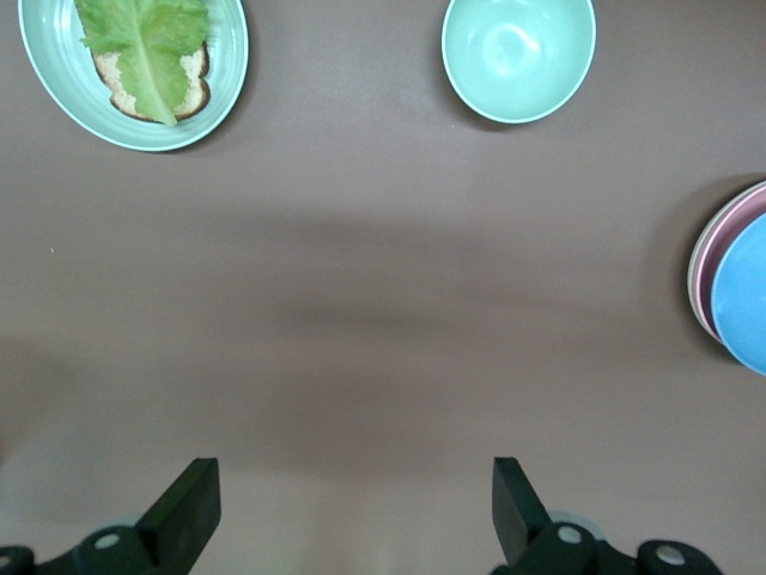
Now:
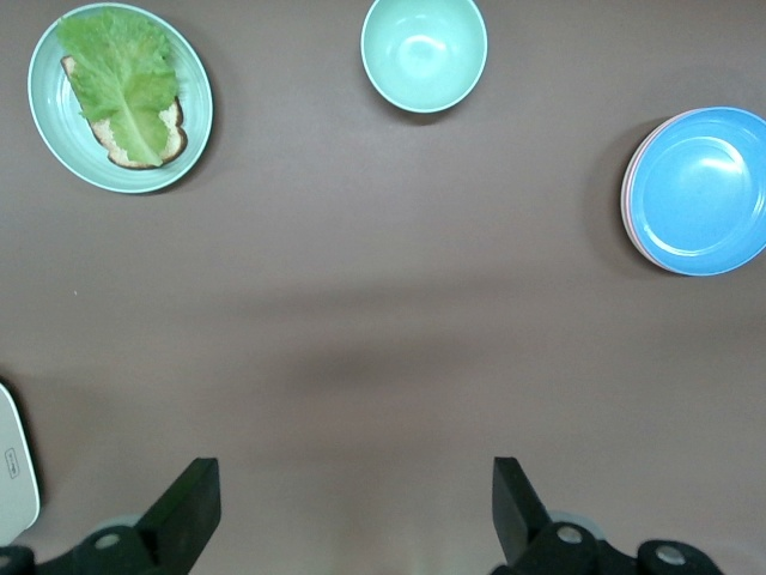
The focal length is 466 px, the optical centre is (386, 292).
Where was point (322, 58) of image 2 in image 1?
[389, 27]
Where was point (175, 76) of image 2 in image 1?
[207, 15]
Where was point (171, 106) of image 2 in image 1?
[197, 51]
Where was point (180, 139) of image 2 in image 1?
[201, 94]
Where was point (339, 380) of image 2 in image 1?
[338, 395]
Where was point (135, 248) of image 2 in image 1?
[130, 212]
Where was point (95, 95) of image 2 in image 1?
[103, 19]
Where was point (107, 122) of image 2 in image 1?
[114, 57]
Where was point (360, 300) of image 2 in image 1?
[379, 314]
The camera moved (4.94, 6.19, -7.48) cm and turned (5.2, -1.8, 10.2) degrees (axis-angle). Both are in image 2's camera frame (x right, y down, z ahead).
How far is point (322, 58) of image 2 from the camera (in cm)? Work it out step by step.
Same point in image 1: (389, 27)
Lens distortion: small
Corrected for the turn = (389, 27) rotated by (-5.2, 1.8, -10.2) degrees = (362, 83)
Disparity in x = 362 − 322 = 40 px
Pixels from centre = 362 − 386 = -24 px
Depth = (focal length × move right − pixels from centre × move ahead) ÷ disparity = (466 × 4.94 − (-24) × (-7.48)) ÷ 40 = (2302.04 − 179.52) ÷ 40 = 2122.52 ÷ 40 = 53.1 cm
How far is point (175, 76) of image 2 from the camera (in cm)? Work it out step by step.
Same point in image 1: (207, 15)
Lens distortion: small
Corrected for the turn = (207, 15) rotated by (-5.2, 1.8, -10.2) degrees = (191, 104)
Disparity in y = 104 − 76 = 28 px
Pixels from centre = 104 − 292 = -188 px
Depth = (focal length × move down − pixels from centre × move ahead) ÷ disparity = (466 × 6.19 − (-188) × (-7.48)) ÷ 28 = (2884.54 − 1406.24) ÷ 28 = 1478.3 ÷ 28 = 52.8 cm
